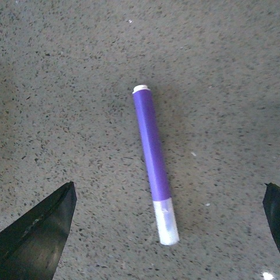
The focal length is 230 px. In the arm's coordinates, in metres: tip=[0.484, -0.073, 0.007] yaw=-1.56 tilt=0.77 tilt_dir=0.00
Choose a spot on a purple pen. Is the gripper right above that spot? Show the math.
Purple pen: at (154, 158)
Spot straight below the gripper: (154, 196)
Error right in the image ≈ -0.001 m
Error up in the image ≈ 0.029 m
Image right, in the arm's axes = (cos(yaw), sin(yaw)) = (cos(-1.56), sin(-1.56)) = (0.011, -1.000)
Image up, in the arm's axes = (-sin(yaw), cos(yaw)) = (1.000, 0.011)
Move = error right · image right + error up · image up = -0.001 · (0.011, -1.000) + 0.029 · (1.000, 0.011) = (0.029, 0.001) m
Goal = tip + move = (0.484, -0.073) + (0.029, 0.001) = (0.513, -0.072) m
Length of the move = √(0.029² + 0.001²) = 0.029 m
Lined up (within 0.02 m)? 0.029 ≥ 0.02, so no
